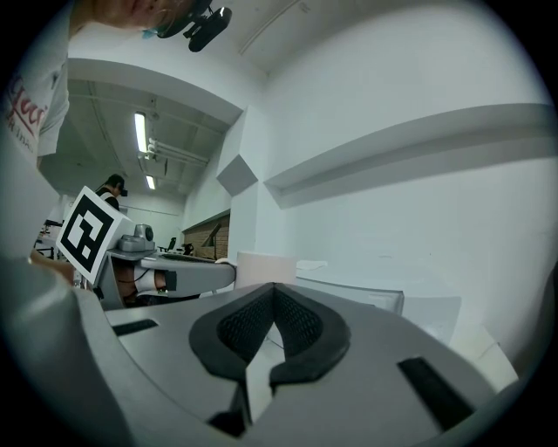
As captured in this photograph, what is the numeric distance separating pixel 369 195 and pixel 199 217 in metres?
2.642

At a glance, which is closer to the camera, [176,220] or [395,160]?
[395,160]

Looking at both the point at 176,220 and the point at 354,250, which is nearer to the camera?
the point at 354,250

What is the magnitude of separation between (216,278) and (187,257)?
0.204 feet

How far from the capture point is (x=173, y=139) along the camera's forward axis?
2266 millimetres

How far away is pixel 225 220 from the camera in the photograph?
1668mm

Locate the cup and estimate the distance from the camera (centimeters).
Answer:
(266, 266), 13.6 centimeters

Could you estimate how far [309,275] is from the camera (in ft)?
1.034

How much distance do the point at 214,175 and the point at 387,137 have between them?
213.8cm

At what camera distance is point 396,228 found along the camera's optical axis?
1.366 ft

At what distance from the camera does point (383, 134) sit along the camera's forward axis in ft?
1.192

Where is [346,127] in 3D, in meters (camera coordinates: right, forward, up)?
(0.283, 0.445, 0.383)

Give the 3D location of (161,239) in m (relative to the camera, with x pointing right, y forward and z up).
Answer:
(-4.896, 4.432, -0.823)

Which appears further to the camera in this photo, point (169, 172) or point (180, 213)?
point (180, 213)

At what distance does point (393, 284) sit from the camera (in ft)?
0.611

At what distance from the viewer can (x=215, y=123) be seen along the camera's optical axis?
198.8cm

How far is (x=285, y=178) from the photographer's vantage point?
769 millimetres

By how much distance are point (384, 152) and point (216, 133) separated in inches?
109.96
